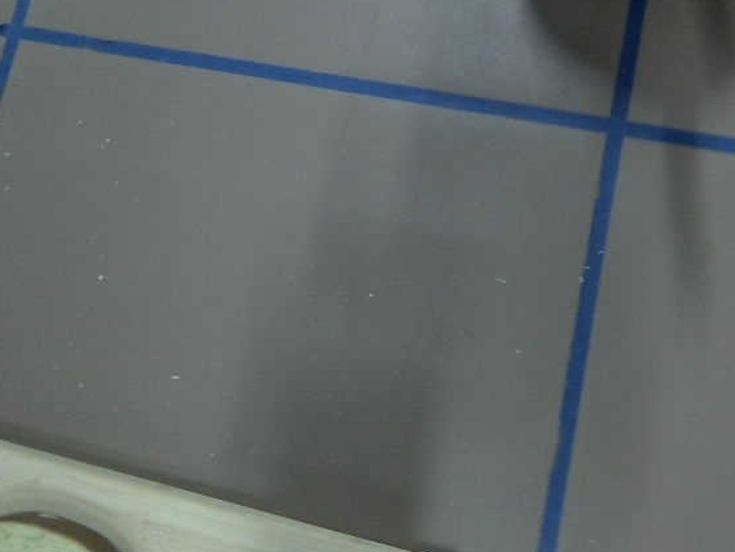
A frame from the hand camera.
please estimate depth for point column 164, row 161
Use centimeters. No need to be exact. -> 39 cm.
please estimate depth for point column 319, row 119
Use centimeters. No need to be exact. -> 38 cm.
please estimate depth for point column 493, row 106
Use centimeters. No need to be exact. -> 37 cm.
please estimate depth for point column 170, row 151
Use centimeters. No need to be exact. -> 39 cm.
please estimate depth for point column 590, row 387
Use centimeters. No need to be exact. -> 35 cm.
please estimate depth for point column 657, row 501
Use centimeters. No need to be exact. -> 34 cm.
